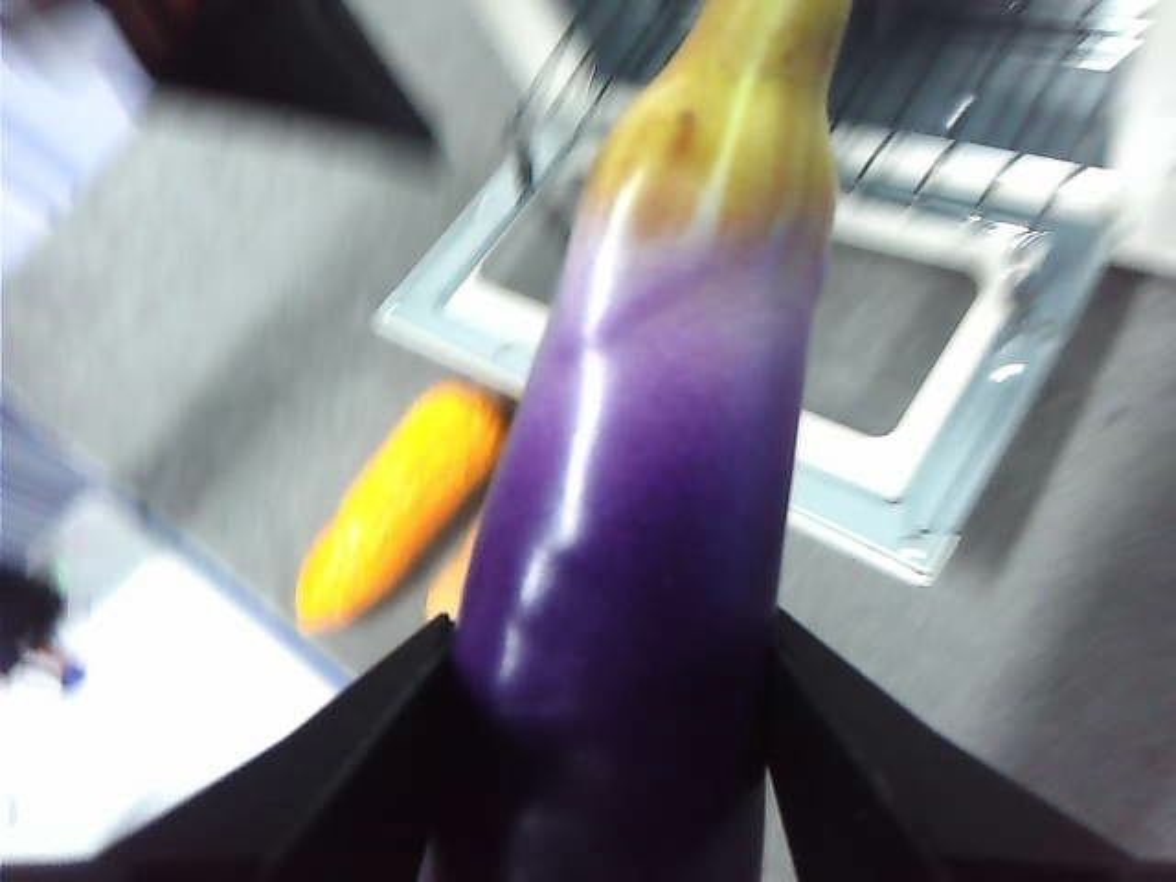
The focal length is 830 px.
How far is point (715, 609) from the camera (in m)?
0.092
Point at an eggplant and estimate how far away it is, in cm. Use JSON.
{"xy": [634, 533], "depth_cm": 9.1}
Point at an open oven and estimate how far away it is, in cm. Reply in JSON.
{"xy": [956, 204], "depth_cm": 35.0}
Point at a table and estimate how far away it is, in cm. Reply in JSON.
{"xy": [223, 296], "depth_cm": 55.7}
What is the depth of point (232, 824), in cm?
7.1
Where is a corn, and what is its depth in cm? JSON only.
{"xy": [395, 506], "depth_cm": 38.0}
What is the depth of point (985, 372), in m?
0.345
